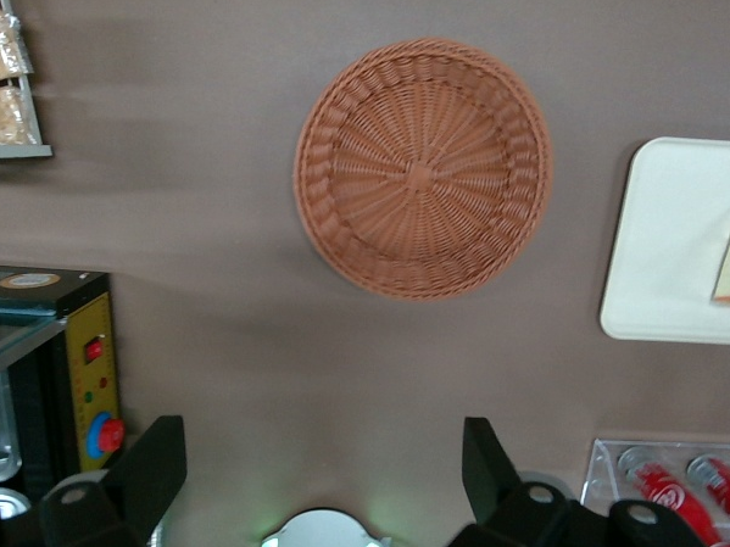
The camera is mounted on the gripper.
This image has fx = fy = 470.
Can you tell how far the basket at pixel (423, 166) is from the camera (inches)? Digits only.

23.0

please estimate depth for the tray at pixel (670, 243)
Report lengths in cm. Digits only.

62.1

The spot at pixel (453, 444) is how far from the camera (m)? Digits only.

0.703

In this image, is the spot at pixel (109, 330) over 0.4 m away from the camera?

Yes

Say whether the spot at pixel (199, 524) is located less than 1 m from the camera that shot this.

Yes

